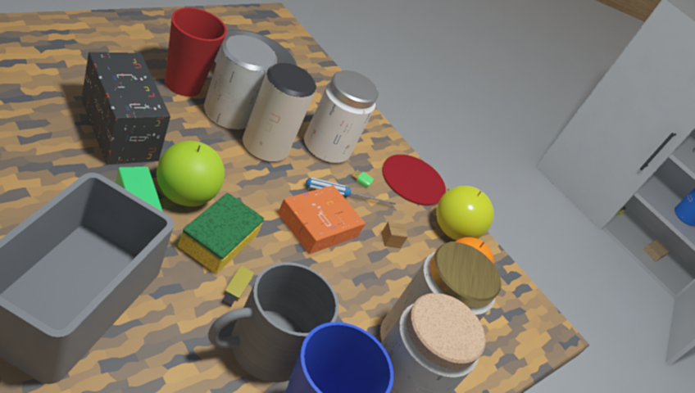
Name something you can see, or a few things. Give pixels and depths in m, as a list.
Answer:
- plug (363, 178): 0.969 m
- bin (74, 272): 0.703 m
- can (279, 111): 0.873 m
- jar (341, 116): 0.922 m

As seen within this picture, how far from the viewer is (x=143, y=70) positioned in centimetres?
85.0

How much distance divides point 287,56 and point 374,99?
23.6 centimetres

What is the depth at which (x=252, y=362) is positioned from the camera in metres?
0.689

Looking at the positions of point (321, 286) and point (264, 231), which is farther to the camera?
point (264, 231)

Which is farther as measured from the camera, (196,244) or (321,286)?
(196,244)

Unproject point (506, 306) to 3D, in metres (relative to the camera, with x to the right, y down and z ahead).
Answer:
(0.208, 0.145, 0.911)

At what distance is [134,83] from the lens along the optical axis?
2.712ft

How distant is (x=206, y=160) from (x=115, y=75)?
15.8 centimetres

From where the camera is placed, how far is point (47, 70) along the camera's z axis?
0.898 metres

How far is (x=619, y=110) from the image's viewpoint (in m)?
2.221

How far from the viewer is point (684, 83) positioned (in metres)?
2.056

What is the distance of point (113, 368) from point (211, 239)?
17.4 centimetres

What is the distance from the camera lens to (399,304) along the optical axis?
0.761 meters

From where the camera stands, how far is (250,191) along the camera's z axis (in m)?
0.883

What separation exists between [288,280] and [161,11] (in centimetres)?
57.4

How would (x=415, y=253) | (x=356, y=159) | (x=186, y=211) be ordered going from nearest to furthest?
1. (x=186, y=211)
2. (x=415, y=253)
3. (x=356, y=159)

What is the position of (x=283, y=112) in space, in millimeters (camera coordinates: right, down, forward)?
(-80, -106, 873)
